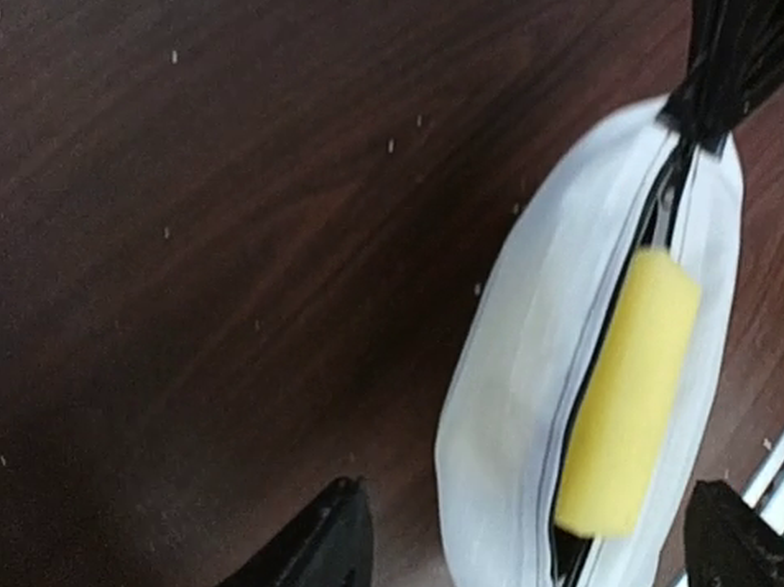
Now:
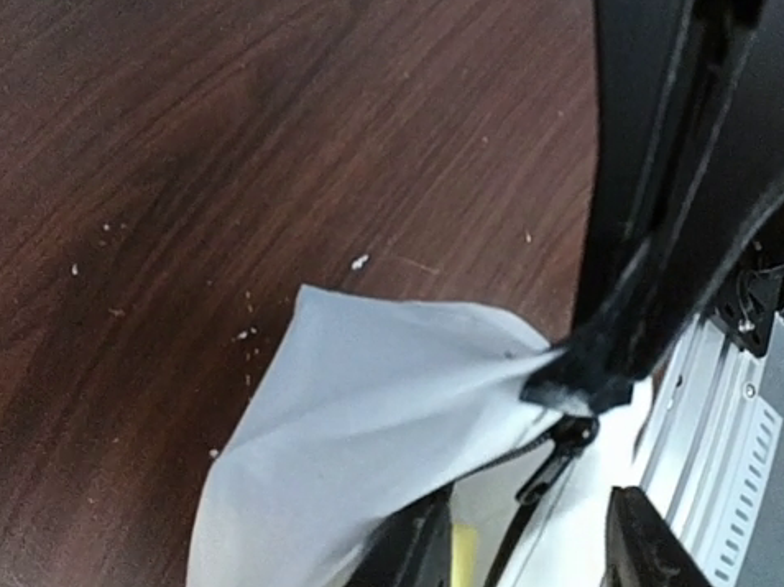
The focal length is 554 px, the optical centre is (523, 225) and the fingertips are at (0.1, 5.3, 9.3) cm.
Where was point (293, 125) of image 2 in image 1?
[564, 73]
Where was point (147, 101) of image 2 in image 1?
[453, 43]
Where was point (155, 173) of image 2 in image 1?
[458, 90]
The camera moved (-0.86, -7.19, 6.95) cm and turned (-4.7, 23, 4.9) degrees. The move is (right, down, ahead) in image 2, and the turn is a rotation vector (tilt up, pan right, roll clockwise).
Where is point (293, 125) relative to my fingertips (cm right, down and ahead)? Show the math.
In image 1: (564, 73)
Lens distortion: large, but it mostly cancels out here
With the camera's turn undone = (564, 73) rotated by (4.7, -23, -4.9) degrees = (316, 19)
Parallax in y = 19 − 125 = -106 px
Pixels from centre = 19 − 225 = -206 px
Depth = (focal length × move down − pixels from centre × move ahead) / parallax = (554 × (-7.19) − (-206) × 6.95) / (-106) = (-3983.26 − (-1431.7)) / (-106) = -2551.56 / (-106) = 24.1 cm
Right of the camera ≈ -10.8 cm
Down from the camera ≈ -4.6 cm
From the fingertips = (right, down, depth) − fingertips = (-10.8, -4.6, 24.1) − (0.1, 5.3, 9.3) = (-10.9, -9.9, 14.8) cm
Between the fingers? no
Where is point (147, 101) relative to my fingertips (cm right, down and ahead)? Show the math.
In image 1: (453, 43)
Lens distortion: too large to triangulate
Depth ≈ 20.1 cm
Right of the camera ≈ -16.6 cm
Down from the camera ≈ -5.4 cm
From the fingertips = (right, down, depth) − fingertips = (-16.6, -5.4, 20.1) − (0.1, 5.3, 9.3) = (-16.7, -10.7, 10.8) cm
Between the fingers? no
